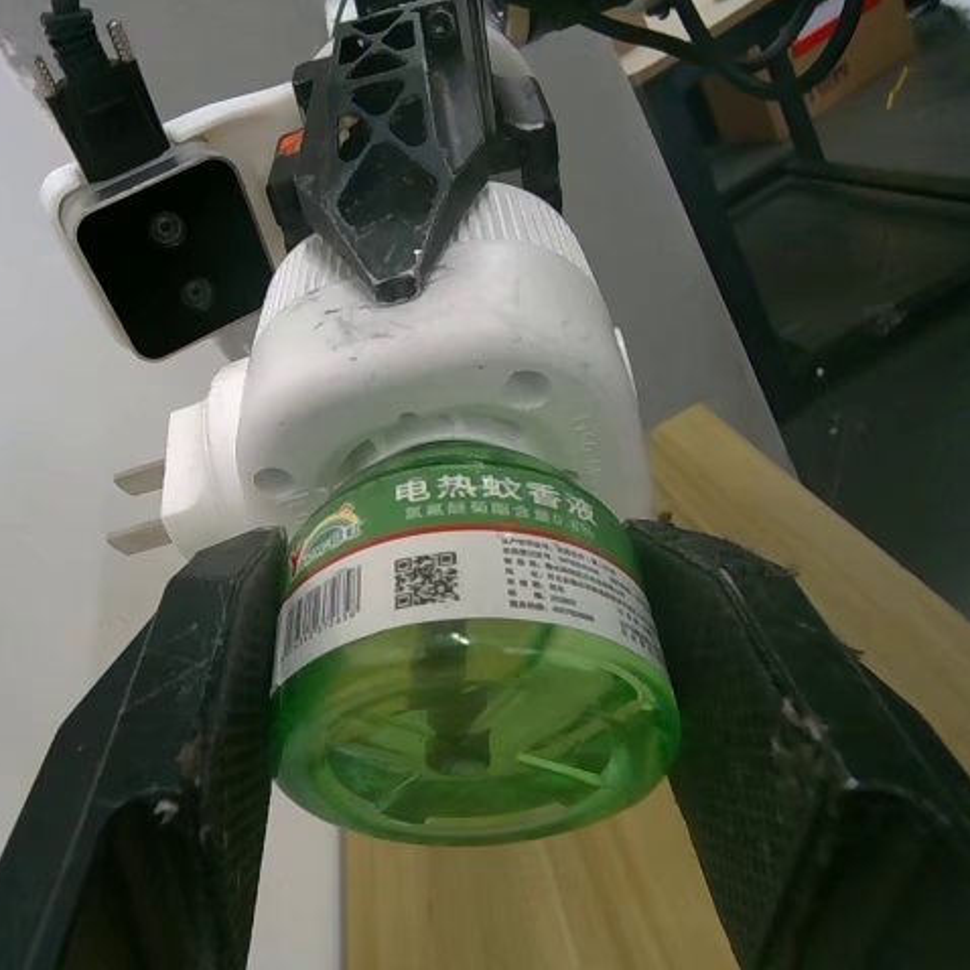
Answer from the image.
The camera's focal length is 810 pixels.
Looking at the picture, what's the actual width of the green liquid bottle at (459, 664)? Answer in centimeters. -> roughly 3.7cm
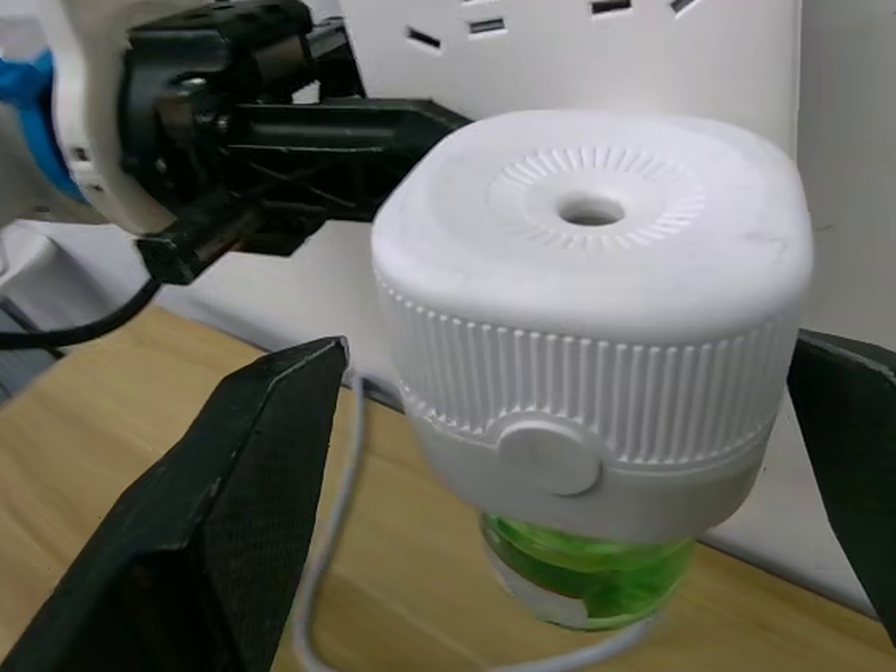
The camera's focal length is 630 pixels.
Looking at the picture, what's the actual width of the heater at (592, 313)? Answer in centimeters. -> roughly 5.0cm
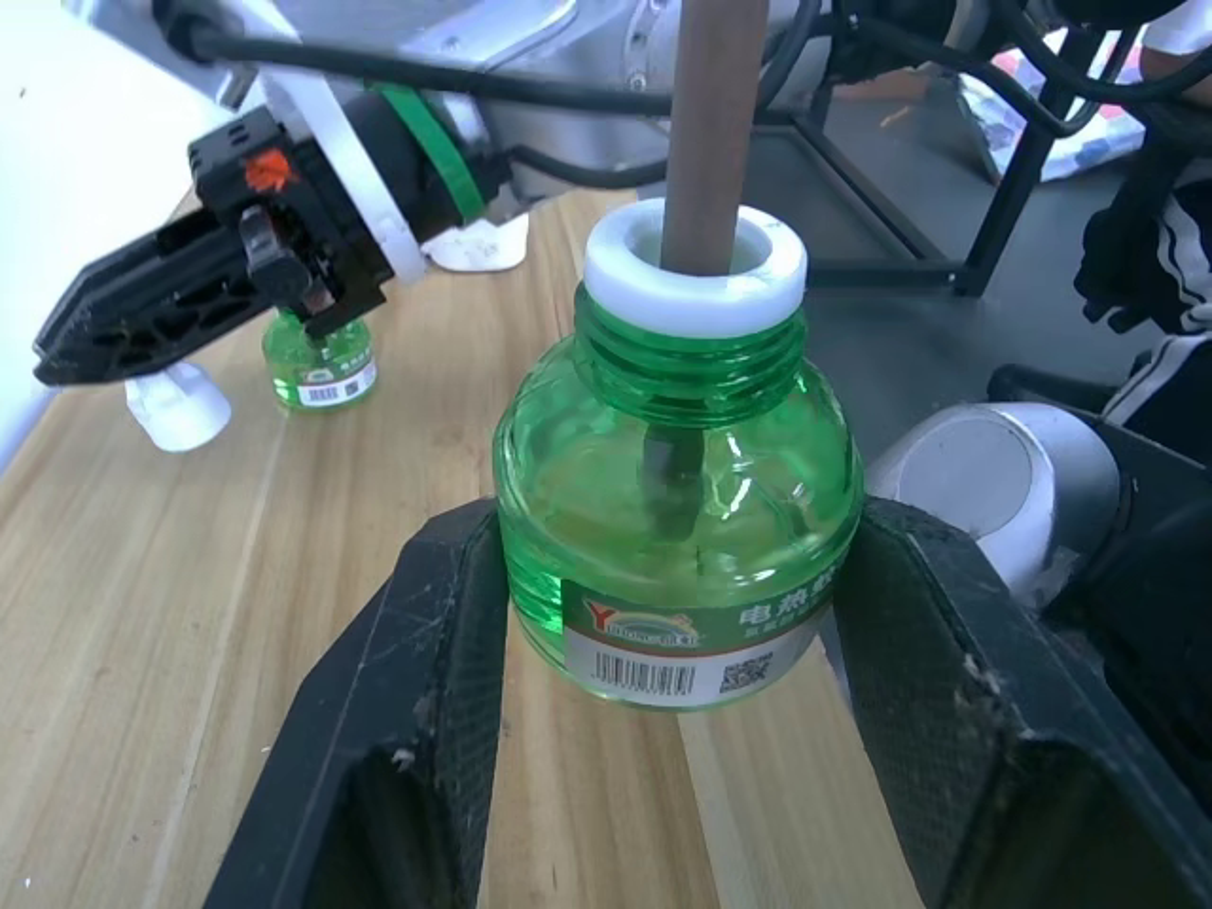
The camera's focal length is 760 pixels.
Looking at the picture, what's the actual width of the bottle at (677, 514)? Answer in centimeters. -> roughly 4.0cm
